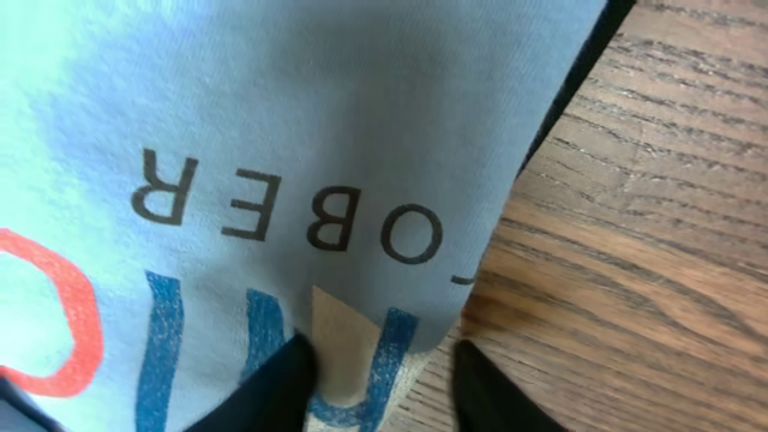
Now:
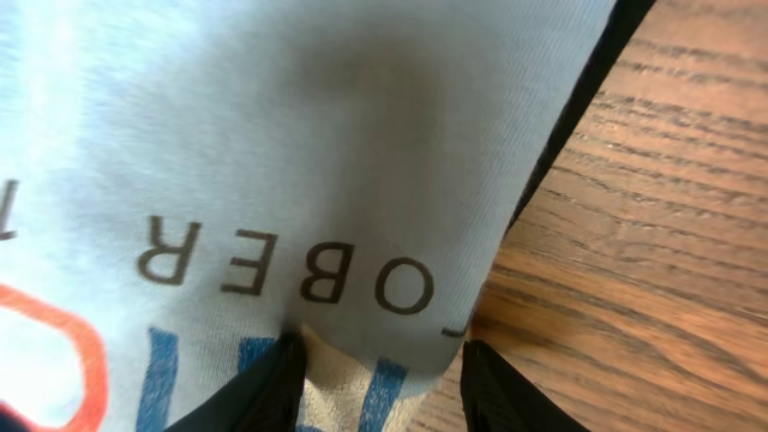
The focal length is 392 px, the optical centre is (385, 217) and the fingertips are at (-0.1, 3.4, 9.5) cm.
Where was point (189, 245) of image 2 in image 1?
[186, 183]
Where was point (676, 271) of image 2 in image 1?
[681, 225]
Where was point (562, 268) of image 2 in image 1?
[566, 220]
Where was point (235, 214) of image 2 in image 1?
[235, 151]
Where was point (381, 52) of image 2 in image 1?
out of view
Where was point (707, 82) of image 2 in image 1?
[730, 24]
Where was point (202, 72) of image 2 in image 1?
out of view
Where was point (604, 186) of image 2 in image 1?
[615, 135]
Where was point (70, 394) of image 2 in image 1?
[57, 342]
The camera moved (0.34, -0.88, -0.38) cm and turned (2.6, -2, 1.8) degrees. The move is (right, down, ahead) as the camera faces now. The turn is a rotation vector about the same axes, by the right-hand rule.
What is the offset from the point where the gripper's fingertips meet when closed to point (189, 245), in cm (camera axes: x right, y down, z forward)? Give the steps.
Match in image 1: (186, 183)
Lens distortion: small
With the camera's turn undone = (186, 183) rotated by (-2.6, 2, -1.8) degrees = (203, 207)
Parallax in y = 207 - 245 = -38 px
Pixels from centre = 207 - 217 = -10 px
Depth = (focal length * move down - pixels from centre * move ahead) / parallax = (392 * (-0.88) - (-10) * (-0.38)) / (-38) = (-344.96 - 3.8) / (-38) = -348.76 / (-38) = 9.2 cm
Right of the camera = (x - centre x) * depth / focal length = (189 - 385) * 9.2 / 392 = -4.6 cm
Down from the camera = (y - centre y) * depth / focal length = (245 - 217) * 9.2 / 392 = 0.7 cm
From the fingertips = (right, down, depth) - fingertips = (-4.6, 0.7, 9.2) - (-0.1, 3.4, 9.5) = (-4.5, -2.7, -0.3) cm
Between the fingers? no
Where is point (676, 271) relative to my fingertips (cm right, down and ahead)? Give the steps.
Match in image 1: (681, 225)
Lens distortion: small
With the camera's turn undone = (681, 225) rotated by (-2.6, 2, -1.8) degrees = (704, 233)
Parallax in y = 233 - 271 = -38 px
Pixels from centre = 233 - 217 = 16 px
Depth = (focal length * move down - pixels from centre * move ahead) / parallax = (392 * (-0.88) - 16 * (-0.38)) / (-38) = (-344.96 - (-6.08)) / (-38) = -338.88 / (-38) = 8.9 cm
Right of the camera = (x - centre x) * depth / focal length = (676 - 385) * 8.9 / 392 = 6.6 cm
Down from the camera = (y - centre y) * depth / focal length = (271 - 217) * 8.9 / 392 = 1.2 cm
From the fingertips = (right, down, depth) - fingertips = (6.6, 1.2, 8.9) - (-0.1, 3.4, 9.5) = (6.7, -2.2, -0.6) cm
Between the fingers? no
